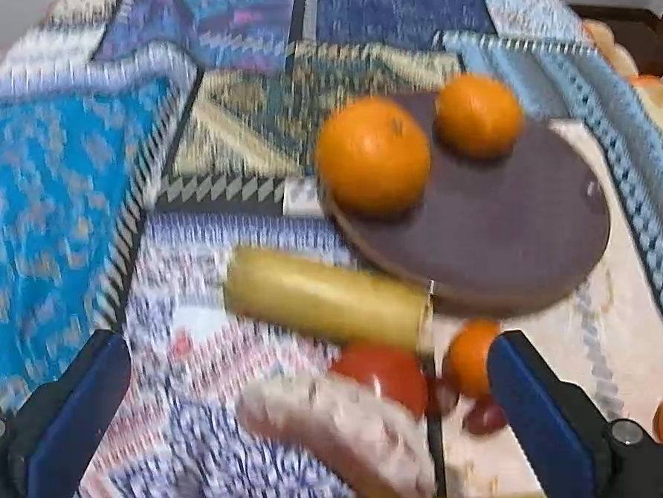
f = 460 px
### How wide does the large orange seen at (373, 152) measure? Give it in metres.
It measures about 0.063 metres.

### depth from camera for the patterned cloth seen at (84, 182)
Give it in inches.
11.2 inches, roughly.

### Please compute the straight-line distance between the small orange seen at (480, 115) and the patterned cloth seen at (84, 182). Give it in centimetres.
Straight line: 26.9 centimetres.

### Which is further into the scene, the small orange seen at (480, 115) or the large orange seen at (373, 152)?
The farther one is the small orange.

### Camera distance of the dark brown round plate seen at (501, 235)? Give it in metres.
The dark brown round plate seen at (501, 235) sits about 0.267 metres away.

